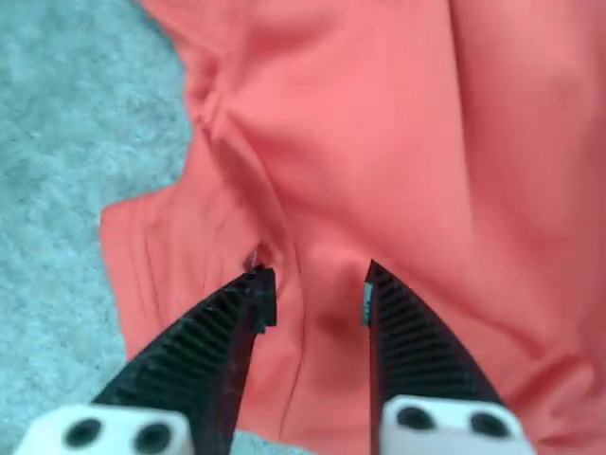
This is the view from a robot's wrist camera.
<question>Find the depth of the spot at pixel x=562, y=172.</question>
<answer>approx. 4.9 inches</answer>
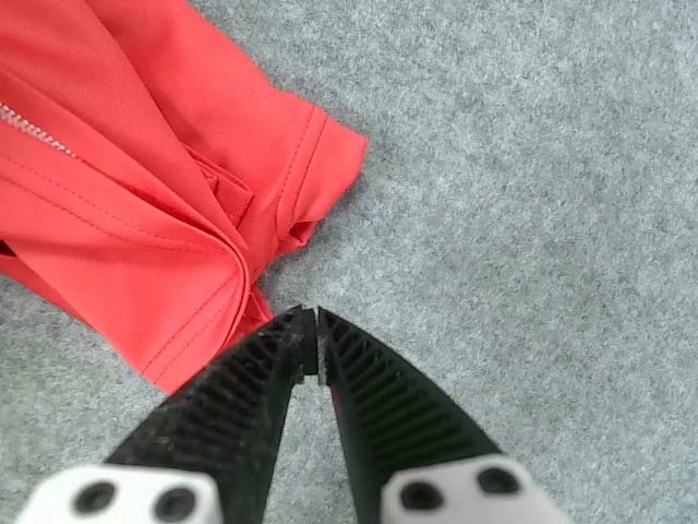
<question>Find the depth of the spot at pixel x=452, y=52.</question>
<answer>approx. 9.1 inches</answer>
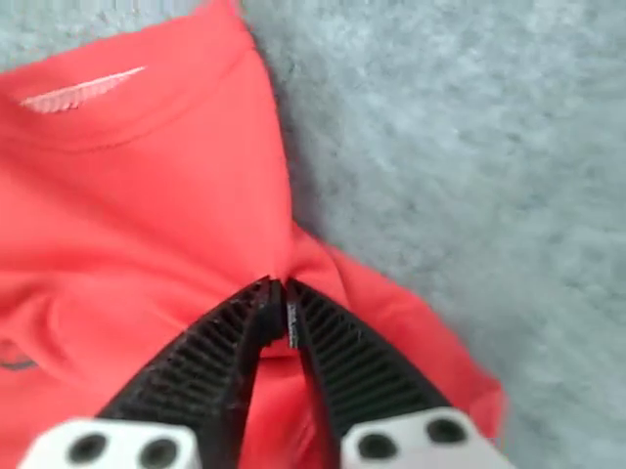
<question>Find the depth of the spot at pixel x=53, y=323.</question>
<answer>approx. 5.9 inches</answer>
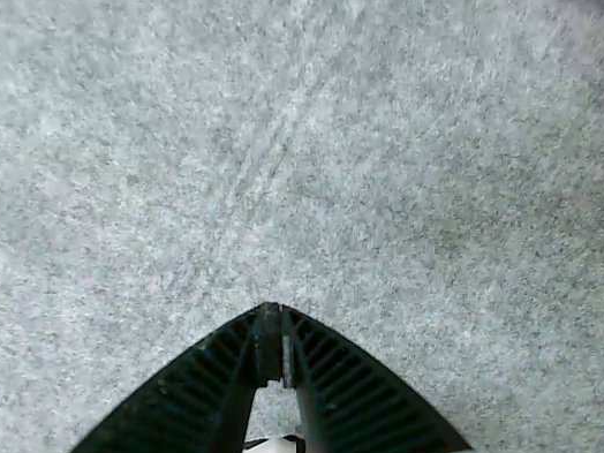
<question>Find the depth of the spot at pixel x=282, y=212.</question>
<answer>approx. 7.4 inches</answer>
